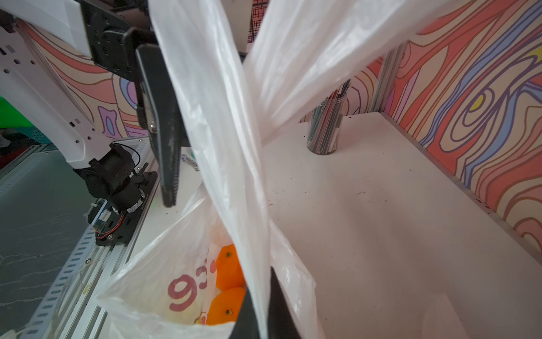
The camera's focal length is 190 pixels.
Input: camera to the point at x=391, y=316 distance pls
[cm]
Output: 27.4 cm.
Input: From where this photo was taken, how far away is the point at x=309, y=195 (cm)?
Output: 43.6 cm.
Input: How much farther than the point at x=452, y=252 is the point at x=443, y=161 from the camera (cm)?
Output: 15.8 cm.
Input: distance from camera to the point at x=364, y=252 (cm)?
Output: 33.8 cm.
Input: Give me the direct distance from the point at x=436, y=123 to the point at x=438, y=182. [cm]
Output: 16.2 cm.
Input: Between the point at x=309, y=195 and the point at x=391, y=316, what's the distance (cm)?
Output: 22.9 cm.
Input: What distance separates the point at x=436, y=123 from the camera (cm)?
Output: 49.1 cm.
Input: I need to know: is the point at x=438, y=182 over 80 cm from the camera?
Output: Nope.
